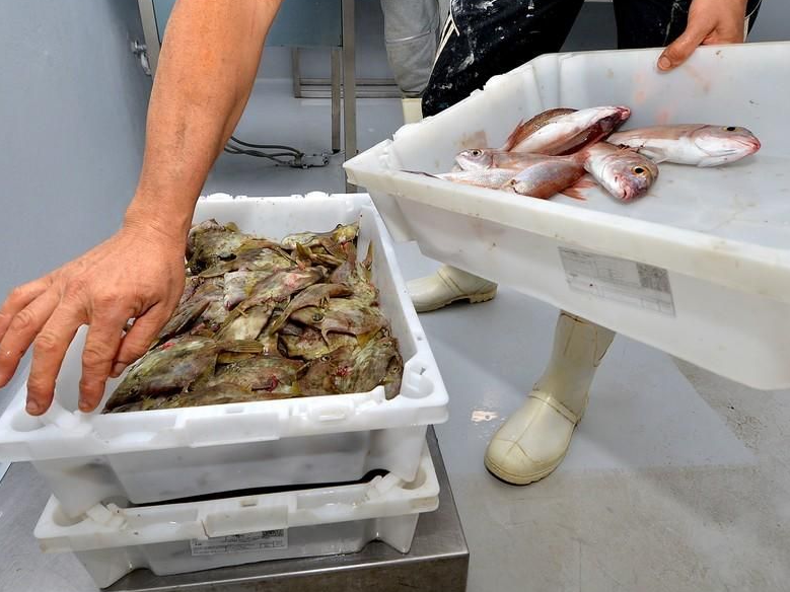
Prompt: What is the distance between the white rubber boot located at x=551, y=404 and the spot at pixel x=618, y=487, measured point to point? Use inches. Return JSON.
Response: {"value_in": 5.9}

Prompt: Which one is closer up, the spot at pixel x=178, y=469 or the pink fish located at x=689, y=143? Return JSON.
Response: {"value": "spot at pixel x=178, y=469"}

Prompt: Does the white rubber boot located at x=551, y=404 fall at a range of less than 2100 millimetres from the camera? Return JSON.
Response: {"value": true}

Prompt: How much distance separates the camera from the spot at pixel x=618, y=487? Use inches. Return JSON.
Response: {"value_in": 38.3}

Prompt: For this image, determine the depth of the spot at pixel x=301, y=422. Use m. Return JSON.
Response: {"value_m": 0.623}

